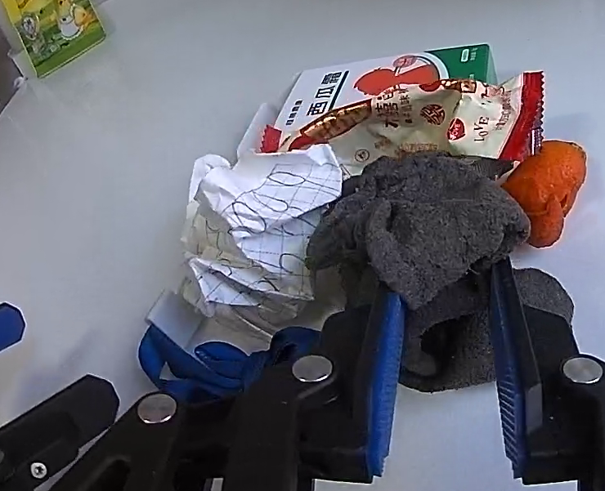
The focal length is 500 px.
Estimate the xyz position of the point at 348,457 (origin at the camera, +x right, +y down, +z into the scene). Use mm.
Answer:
(5, 32, 71)

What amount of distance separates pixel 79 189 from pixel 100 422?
0.749ft

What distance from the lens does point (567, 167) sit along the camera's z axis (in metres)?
0.152

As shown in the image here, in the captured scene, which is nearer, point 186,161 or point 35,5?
point 186,161

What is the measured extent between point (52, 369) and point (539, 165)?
0.247 m

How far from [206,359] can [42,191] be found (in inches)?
10.39

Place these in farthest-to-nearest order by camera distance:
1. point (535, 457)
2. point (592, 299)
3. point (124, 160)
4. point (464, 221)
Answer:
point (124, 160) > point (592, 299) > point (464, 221) > point (535, 457)

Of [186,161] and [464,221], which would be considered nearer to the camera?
[464,221]

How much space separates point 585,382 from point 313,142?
0.520ft

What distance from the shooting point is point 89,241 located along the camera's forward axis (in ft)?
0.944

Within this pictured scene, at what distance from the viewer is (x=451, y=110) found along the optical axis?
17.0 centimetres

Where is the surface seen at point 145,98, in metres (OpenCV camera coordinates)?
(-0.130, -0.110, 0.380)

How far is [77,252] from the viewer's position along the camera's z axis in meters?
0.287

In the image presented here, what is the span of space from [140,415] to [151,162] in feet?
0.828

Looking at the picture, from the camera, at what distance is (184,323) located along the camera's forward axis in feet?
0.666

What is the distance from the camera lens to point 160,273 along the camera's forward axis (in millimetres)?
242

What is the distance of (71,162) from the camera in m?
0.367

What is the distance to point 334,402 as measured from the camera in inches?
3.19

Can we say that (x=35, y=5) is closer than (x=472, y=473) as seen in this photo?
No

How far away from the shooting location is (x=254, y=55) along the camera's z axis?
346 mm

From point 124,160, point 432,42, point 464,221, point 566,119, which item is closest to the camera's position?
point 464,221

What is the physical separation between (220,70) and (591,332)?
30.5 cm

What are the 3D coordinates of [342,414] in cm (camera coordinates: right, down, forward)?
(0.5, 2.7, 7.8)
